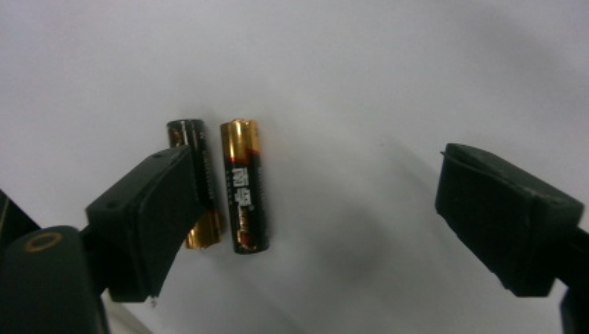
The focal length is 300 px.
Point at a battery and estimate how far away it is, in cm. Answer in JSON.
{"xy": [239, 138], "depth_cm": 11.3}
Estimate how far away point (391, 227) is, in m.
0.119
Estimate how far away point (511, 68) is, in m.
0.110
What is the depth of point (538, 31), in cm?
10.9
